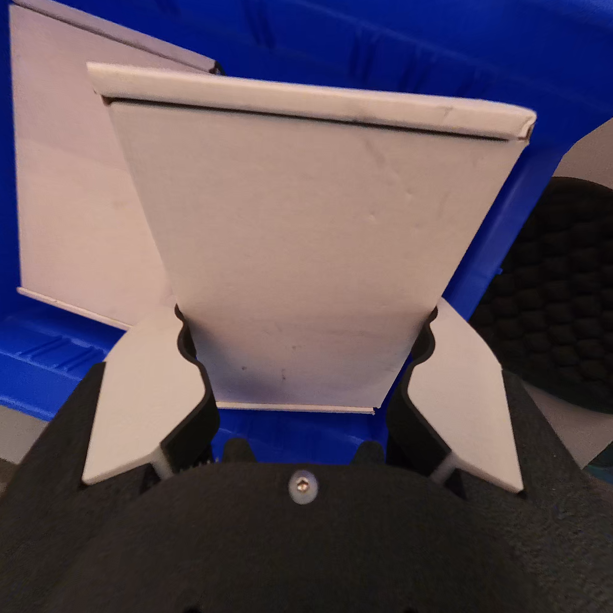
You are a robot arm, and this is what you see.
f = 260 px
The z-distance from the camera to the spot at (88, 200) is 14.4cm.
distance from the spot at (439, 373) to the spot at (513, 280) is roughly 13.6cm
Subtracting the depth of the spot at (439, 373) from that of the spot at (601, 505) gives -2.8cm.
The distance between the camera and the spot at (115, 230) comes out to 14.8cm.
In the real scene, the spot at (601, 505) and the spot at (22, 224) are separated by 26.3cm, point to point.
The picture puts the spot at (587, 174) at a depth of 16.3cm.
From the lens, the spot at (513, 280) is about 16.9cm away.
